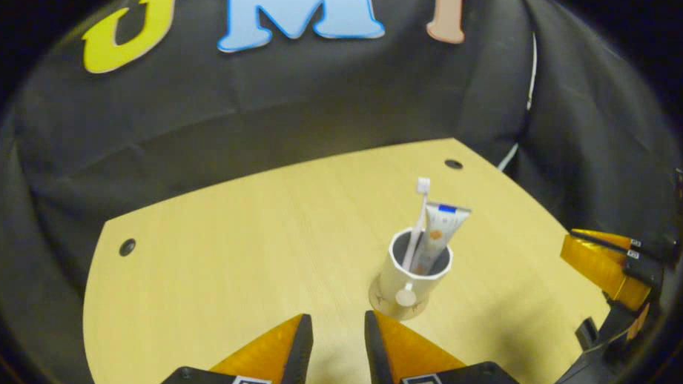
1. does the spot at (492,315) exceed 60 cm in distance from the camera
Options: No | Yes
No
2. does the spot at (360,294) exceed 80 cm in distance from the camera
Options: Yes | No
No
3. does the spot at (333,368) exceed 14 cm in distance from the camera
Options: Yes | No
Yes
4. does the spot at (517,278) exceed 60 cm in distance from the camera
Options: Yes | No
No
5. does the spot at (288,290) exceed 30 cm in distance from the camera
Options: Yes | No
Yes
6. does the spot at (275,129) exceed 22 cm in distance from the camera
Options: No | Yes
Yes
